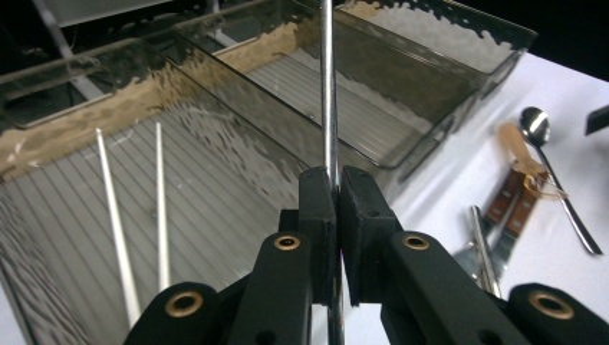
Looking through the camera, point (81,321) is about 20 centimetres away.
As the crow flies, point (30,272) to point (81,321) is 5 centimetres.
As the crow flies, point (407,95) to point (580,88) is 29 centimetres.
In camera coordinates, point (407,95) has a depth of 35 centimetres.
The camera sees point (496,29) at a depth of 40 centimetres.
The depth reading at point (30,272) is 17 centimetres.
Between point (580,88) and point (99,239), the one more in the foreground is point (99,239).
